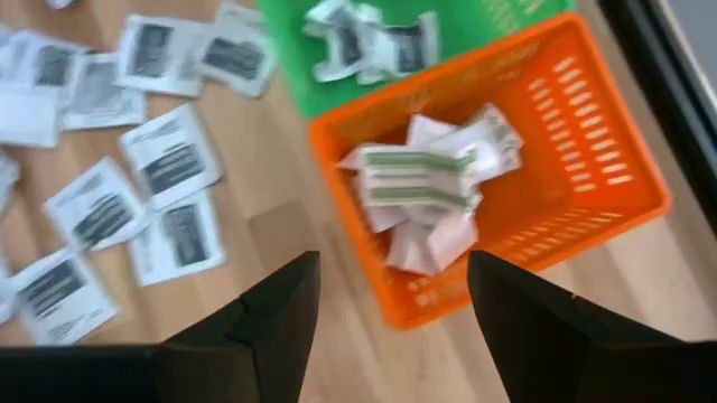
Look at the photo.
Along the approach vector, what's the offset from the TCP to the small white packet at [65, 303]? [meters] 0.094 meters forward.
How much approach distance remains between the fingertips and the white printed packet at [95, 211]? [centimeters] 11.8 centimeters forward.
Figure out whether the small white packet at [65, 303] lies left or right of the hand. The answer is left.
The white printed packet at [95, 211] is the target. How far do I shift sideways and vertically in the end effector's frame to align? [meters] Aligning the claw with the white printed packet at [95, 211] in the gripper's own frame takes 0.184 meters to the left and 0.030 meters down.
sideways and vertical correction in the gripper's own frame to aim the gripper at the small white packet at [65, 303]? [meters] In the end effector's frame, pointing the fingers straight at the small white packet at [65, 303] calls for a shift of 0.199 meters to the left and 0.083 meters down.
